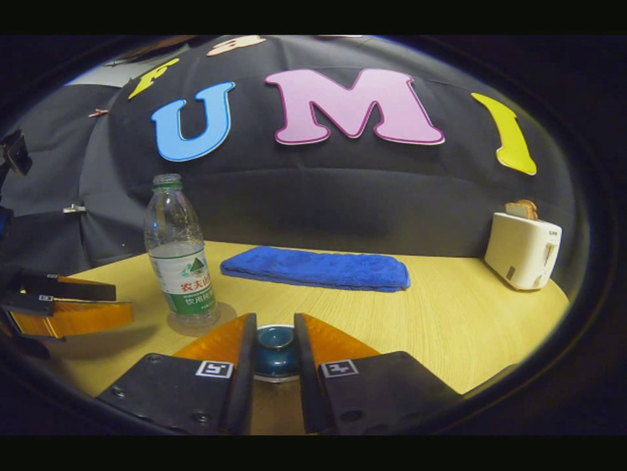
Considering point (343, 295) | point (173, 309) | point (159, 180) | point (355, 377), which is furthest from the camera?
point (343, 295)

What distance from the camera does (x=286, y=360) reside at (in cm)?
9.8

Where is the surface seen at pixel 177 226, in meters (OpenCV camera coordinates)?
(-0.125, -0.010, 0.165)

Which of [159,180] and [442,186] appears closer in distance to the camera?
[159,180]

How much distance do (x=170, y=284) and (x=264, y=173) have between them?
37.9 cm

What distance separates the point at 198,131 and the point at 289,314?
565 mm

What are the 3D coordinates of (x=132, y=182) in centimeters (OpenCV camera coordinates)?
(-68.2, -24.6, 55.5)

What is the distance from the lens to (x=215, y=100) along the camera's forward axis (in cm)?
42.0

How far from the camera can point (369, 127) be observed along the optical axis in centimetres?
37.7

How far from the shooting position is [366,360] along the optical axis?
71mm

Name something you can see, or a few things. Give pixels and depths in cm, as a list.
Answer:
- lid (273, 340): 10.9 cm

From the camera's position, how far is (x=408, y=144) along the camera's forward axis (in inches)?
14.43

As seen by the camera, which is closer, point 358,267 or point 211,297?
point 211,297

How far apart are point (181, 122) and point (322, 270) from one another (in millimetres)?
616

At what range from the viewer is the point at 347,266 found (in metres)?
0.393

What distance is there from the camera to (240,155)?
46.6 centimetres

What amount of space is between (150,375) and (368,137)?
0.485m

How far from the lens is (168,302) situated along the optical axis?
0.180 m
